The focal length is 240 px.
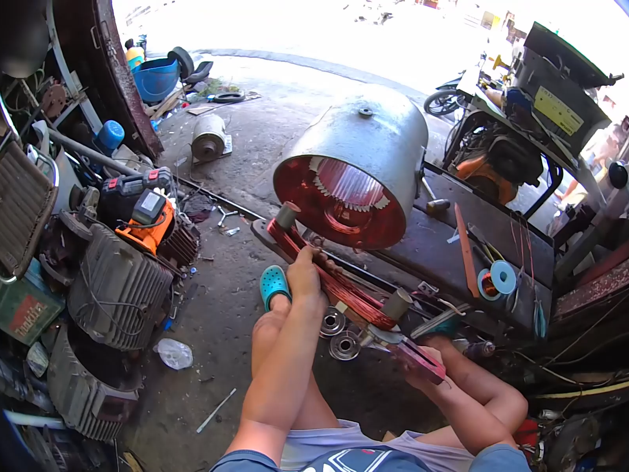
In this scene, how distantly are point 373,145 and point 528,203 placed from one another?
149.1 cm

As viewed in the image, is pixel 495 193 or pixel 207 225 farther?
pixel 207 225

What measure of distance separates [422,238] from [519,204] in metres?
1.10

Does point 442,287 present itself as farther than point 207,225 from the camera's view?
No

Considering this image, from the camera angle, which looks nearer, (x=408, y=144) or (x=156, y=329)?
(x=408, y=144)

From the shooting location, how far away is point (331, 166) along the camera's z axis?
0.61m

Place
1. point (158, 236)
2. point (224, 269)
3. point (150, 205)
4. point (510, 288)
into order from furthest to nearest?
point (224, 269), point (158, 236), point (150, 205), point (510, 288)

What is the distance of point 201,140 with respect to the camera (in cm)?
121.4

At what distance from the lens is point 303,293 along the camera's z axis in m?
0.39

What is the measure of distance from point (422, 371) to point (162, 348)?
97.1 centimetres

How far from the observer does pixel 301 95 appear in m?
2.21

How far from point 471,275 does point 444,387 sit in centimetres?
34.7

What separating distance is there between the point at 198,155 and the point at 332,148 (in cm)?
118.2

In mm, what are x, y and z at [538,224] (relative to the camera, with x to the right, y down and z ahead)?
(1426, -80, 1045)

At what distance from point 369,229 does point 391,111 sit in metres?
0.29

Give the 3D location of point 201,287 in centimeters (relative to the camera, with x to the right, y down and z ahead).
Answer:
(-50.0, 22.2, 96.6)

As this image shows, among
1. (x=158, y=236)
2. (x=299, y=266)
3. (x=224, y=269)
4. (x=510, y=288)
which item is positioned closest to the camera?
(x=299, y=266)

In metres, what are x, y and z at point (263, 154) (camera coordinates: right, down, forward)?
(-0.318, -0.490, 1.394)

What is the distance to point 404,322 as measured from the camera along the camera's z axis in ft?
2.97

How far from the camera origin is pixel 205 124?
122.1 cm

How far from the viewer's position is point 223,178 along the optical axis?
1292 millimetres

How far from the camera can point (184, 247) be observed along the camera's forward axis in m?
0.95

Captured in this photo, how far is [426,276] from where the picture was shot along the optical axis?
61.9 cm
